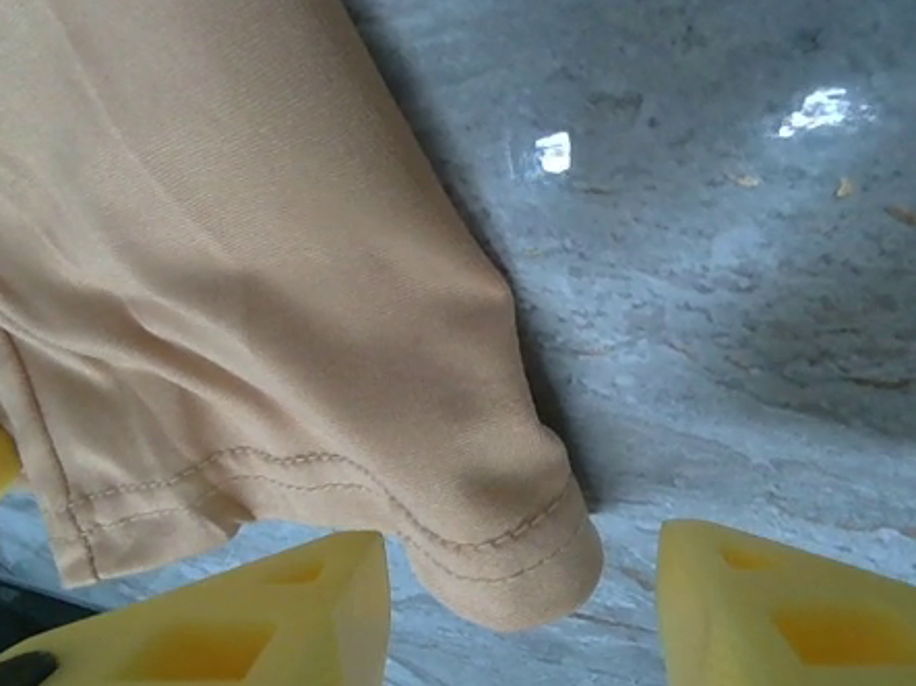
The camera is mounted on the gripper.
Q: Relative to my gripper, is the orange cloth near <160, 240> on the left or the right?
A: left
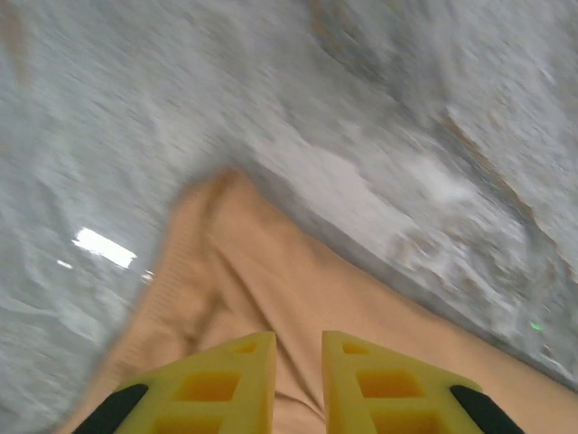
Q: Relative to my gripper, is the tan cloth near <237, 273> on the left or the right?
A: left
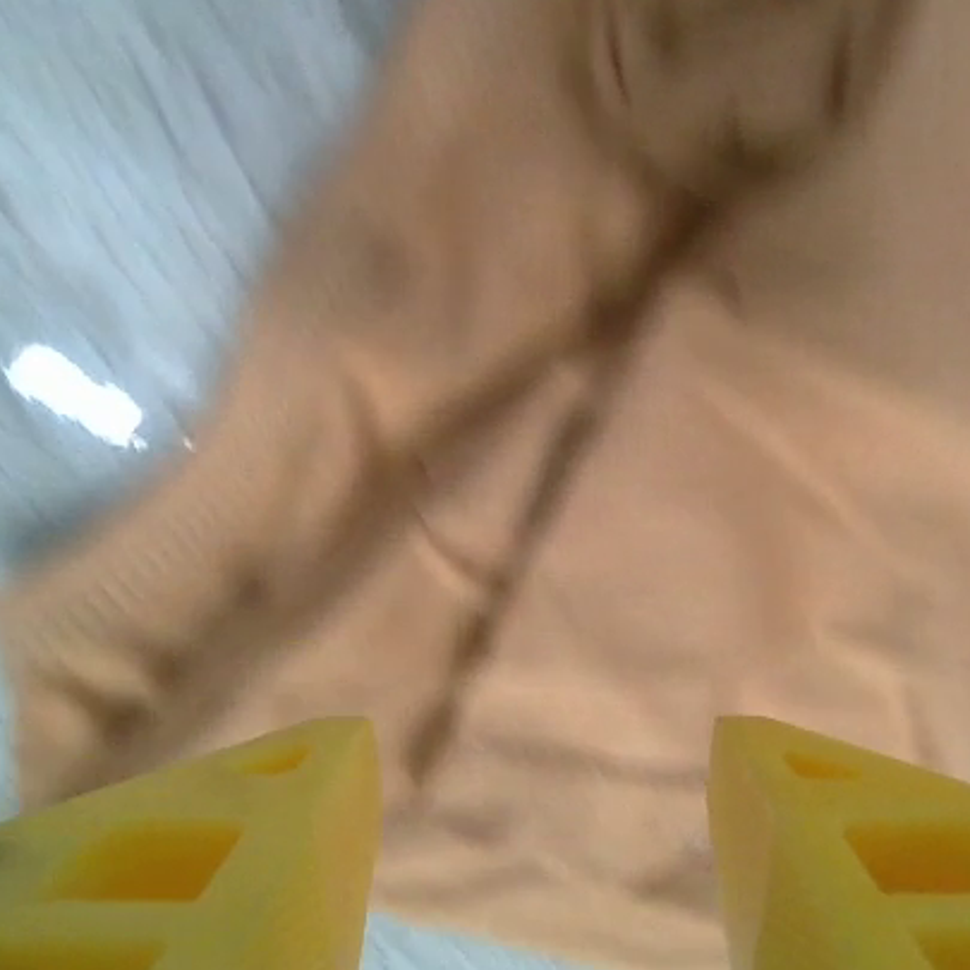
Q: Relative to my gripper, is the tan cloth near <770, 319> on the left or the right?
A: right
